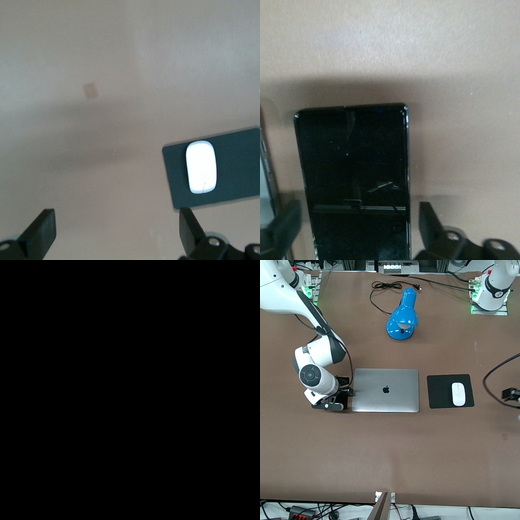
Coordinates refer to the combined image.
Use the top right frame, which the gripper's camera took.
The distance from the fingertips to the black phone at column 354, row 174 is 0.040 m.
